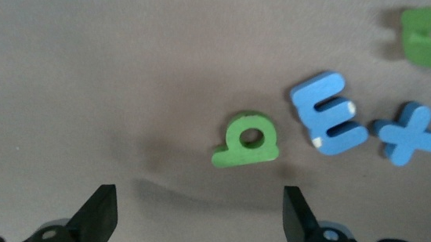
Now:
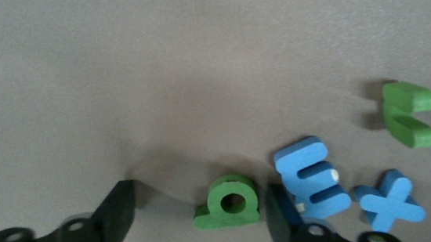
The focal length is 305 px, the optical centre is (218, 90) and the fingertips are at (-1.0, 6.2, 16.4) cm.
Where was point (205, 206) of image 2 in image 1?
[224, 143]
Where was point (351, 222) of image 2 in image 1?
[369, 157]
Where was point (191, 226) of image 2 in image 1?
[209, 167]
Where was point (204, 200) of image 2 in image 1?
[223, 138]
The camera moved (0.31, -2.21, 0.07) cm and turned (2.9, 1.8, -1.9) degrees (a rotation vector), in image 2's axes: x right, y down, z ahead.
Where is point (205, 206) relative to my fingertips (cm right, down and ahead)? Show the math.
In image 1: (224, 143)
Lens distortion: small
With the camera's turn undone = (224, 143) rotated by (-2.9, -1.8, 1.9) degrees = (212, 159)
Shift in y = 159 - 206 = -47 px
Pixels from centre = 159 - 90 = 69 px
Depth = (focal length × move down - pixels from centre × move ahead) / shift = (305 × (-2.21) - 69 × 0.07) / (-47) = (-674.05 - 4.83) / (-47) = -678.88 / (-47) = 14.4 cm
Right of the camera = (x - centre x) × depth / focal length = (205 - 218) × 14.4 / 305 = -0.6 cm
Down from the camera = (y - centre y) × depth / focal length = (206 - 90) × 14.4 / 305 = 5.5 cm
From the fingertips = (right, down, depth) - fingertips = (-0.6, 5.5, 14.4) - (-1.0, 6.2, 16.4) = (0.4, -0.7, -2.0) cm
Between the fingers? yes
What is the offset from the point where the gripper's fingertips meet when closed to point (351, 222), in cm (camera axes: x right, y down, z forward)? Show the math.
In image 1: (369, 157)
Lens distortion: small
With the camera's turn undone = (369, 157) rotated by (-2.9, -1.8, 1.9) degrees = (357, 177)
Shift in y = 177 - 222 = -45 px
Pixels from centre = 177 - 90 = 87 px
Depth = (focal length × move down - pixels from centre × move ahead) / shift = (305 × (-2.21) - 87 × 0.07) / (-45) = (-674.05 - 6.09) / (-45) = -680.14 / (-45) = 15.1 cm
Right of the camera = (x - centre x) × depth / focal length = (351 - 218) × 15.1 / 305 = 6.6 cm
Down from the camera = (y - centre y) × depth / focal length = (222 - 90) × 15.1 / 305 = 6.5 cm
From the fingertips = (right, down, depth) - fingertips = (6.6, 6.5, 15.1) - (-1.0, 6.2, 16.4) = (7.6, 0.3, -1.3) cm
Between the fingers? no
